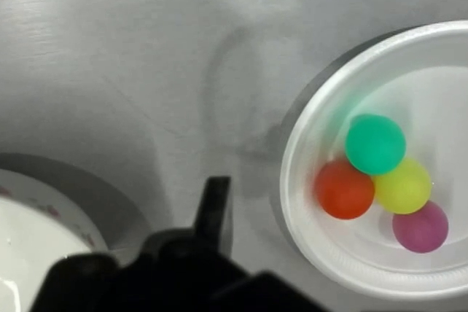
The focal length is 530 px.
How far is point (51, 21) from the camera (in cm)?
32.5
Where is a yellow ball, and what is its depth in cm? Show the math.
Location: (403, 186)
Edge pixels: (379, 203), (428, 174)
Size in pixels = √((428 - 379)² + (203 - 174)²) = 57 px
Physical size ≈ 3.9 cm
Distance from the camera = focal length × physical size / size in pixels = 530 × 3.9 / 57 = 36.3 cm
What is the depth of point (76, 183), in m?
0.380
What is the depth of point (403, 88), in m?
0.362
